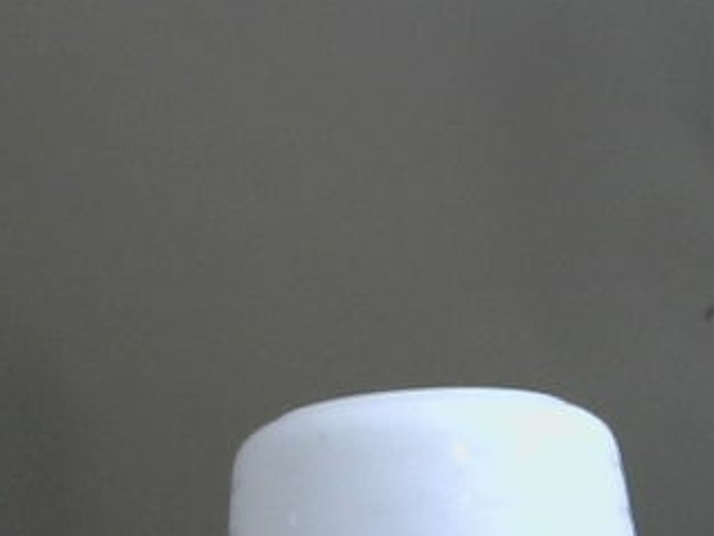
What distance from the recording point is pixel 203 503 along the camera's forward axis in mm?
307

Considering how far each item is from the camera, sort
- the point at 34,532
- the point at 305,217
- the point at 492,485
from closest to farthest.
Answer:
the point at 492,485 < the point at 34,532 < the point at 305,217

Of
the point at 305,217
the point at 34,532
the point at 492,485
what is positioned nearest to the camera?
the point at 492,485

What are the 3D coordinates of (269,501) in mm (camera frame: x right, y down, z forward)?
(-12, 33, 148)

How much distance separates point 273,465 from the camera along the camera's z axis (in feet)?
0.49

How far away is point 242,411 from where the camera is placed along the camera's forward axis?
0.31 metres

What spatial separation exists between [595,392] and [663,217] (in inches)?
2.39

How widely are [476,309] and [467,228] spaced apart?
0.03 metres

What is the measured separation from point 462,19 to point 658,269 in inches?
4.02

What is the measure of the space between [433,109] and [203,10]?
80 millimetres

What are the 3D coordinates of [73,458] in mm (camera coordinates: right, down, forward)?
(-82, 55, 307)

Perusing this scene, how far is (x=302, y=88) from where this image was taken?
1.089ft

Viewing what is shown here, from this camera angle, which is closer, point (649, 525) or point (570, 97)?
point (649, 525)

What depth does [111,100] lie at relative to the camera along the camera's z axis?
1.075ft

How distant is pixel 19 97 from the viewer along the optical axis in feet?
1.07

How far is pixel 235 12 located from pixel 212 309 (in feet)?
0.32

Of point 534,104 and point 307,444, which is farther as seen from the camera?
point 534,104

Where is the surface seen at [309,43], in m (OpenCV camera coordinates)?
(-0.015, -0.072, 0.335)

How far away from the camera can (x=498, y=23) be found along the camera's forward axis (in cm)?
34.0

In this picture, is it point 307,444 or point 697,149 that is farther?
point 697,149

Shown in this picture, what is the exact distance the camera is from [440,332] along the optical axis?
1.050ft

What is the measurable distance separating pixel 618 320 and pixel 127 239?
0.15 metres

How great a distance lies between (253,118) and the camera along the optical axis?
0.33 meters
